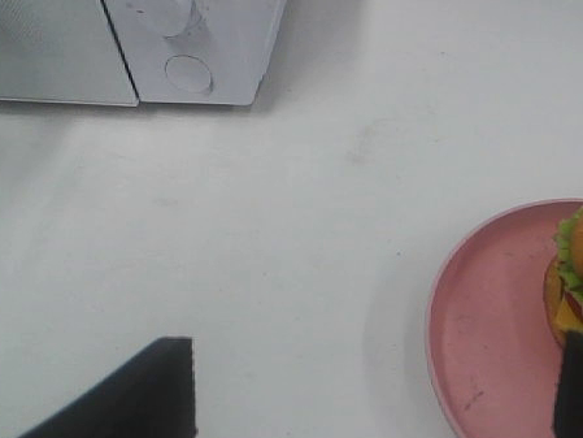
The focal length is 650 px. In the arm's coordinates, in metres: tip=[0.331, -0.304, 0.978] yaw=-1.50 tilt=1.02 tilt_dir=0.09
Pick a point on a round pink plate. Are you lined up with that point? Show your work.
Round pink plate: at (492, 356)
Going straight down, the gripper lands: below the picture
Error right in the picture ≈ 0.071 m
Error up in the picture ≈ 0.120 m
Picture right, in the arm's axes = (cos(yaw), sin(yaw)) = (cos(-1.50), sin(-1.50)) = (0.071, -0.997)
Picture up, in the arm's axes = (-sin(yaw), cos(yaw)) = (0.997, 0.071)
Move = error right · picture right + error up · picture up = 0.071 · (0.071, -0.997) + 0.120 · (0.997, 0.071) = (0.125, -0.062) m
Target = tip + move = (0.331, -0.304) + (0.125, -0.062) = (0.456, -0.366) m
Distance to move = √(0.125² + (-0.062)²) = 0.140 m
Lined up (within 0.02 m)? 0.140 ≥ 0.02, so no
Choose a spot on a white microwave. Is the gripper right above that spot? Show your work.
White microwave: at (186, 5)
Going straight down, the gripper lands: below the picture
Error right in the picture ≈ -0.126 m
Error up in the picture ≈ 0.336 m
Picture right, in the arm's axes = (cos(yaw), sin(yaw)) = (cos(-1.50), sin(-1.50)) = (0.071, -0.997)
Picture up, in the arm's axes = (-sin(yaw), cos(yaw)) = (0.997, 0.071)
Move = error right · picture right + error up · picture up = -0.126 · (0.071, -0.997) + 0.336 · (0.997, 0.071) = (0.326, 0.149) m
Target = tip + move = (0.331, -0.304) + (0.326, 0.149) = (0.657, -0.155) m
Distance to move = √(0.326² + 0.149²) = 0.358 m
Lined up (within 0.02 m)? 0.358 ≥ 0.02, so no
